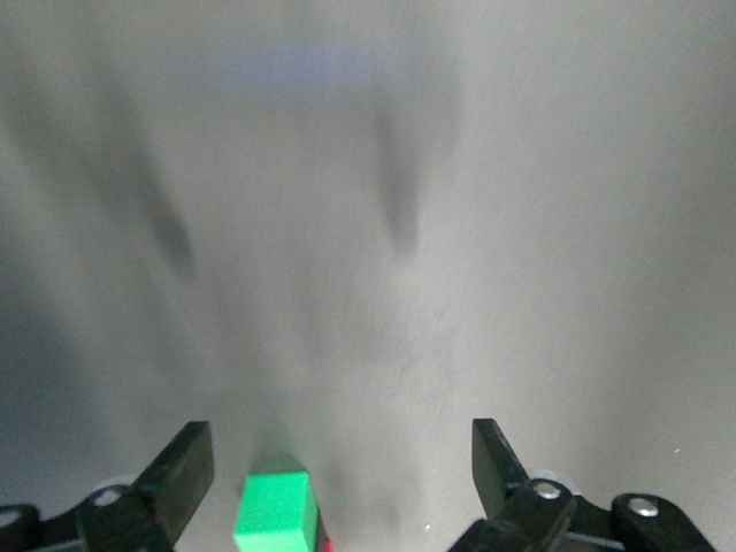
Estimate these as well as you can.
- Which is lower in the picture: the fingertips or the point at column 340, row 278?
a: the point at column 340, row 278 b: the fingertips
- b
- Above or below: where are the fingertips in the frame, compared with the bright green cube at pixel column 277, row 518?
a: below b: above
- b
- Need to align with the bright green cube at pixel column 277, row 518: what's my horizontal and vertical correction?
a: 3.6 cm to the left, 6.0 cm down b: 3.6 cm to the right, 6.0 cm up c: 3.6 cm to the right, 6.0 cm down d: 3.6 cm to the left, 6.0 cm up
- a
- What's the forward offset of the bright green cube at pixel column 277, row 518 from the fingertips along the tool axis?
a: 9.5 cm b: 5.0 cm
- b
